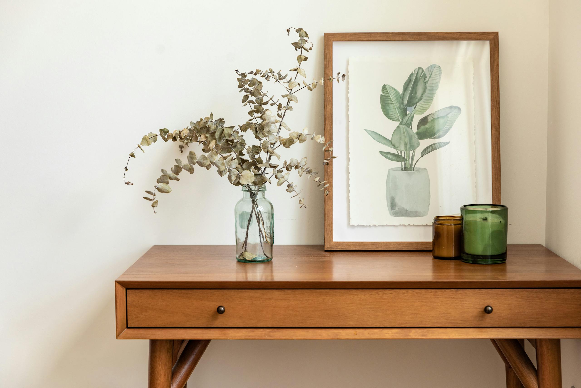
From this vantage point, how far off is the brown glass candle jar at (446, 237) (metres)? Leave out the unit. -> 1.42
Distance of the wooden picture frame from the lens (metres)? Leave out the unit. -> 1.54
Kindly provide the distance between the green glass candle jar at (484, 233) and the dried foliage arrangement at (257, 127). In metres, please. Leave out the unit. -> 0.56
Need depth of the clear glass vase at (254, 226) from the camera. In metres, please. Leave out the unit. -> 1.42
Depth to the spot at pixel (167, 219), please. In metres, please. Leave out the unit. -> 1.62
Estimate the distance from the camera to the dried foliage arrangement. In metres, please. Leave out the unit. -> 1.36
